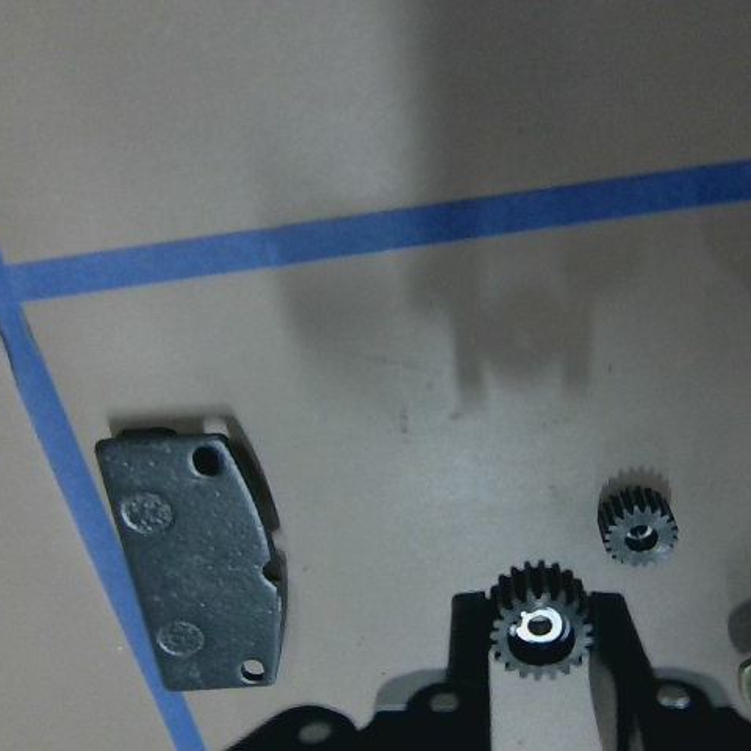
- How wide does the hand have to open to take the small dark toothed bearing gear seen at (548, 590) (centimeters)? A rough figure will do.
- 2 centimeters
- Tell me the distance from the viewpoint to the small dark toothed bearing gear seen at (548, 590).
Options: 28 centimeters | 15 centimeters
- 15 centimeters
